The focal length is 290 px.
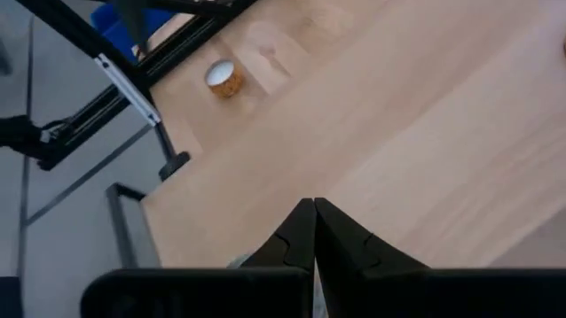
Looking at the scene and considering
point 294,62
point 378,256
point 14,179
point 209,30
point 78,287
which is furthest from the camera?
point 14,179

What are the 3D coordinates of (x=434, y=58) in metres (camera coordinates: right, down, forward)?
(0.107, -0.071, 0.202)

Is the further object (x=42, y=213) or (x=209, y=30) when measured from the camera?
(x=42, y=213)

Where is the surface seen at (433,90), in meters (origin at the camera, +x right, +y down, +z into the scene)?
(0.101, -0.046, 0.191)

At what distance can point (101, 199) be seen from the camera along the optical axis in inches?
68.72

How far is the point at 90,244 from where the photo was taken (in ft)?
5.308

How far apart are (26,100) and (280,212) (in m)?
3.589

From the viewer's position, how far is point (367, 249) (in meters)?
0.065

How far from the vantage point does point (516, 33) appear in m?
0.186

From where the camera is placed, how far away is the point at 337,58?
9.38 inches

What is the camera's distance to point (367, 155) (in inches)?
7.48

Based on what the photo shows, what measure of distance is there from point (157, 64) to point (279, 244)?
62.1 cm

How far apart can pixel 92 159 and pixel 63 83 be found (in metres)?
1.182

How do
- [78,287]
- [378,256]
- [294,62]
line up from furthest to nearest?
[78,287] > [294,62] > [378,256]

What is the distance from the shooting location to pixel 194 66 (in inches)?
22.34

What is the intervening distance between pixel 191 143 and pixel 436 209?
40.3 cm

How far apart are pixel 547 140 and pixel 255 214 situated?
177mm

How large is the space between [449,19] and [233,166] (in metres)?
0.197

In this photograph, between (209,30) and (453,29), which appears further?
(209,30)

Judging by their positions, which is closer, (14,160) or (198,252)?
(198,252)

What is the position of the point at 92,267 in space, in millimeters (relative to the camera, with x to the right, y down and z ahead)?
(-1022, 586, 1532)

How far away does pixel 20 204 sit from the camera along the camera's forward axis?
2.058 meters

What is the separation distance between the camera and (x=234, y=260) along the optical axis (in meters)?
0.192
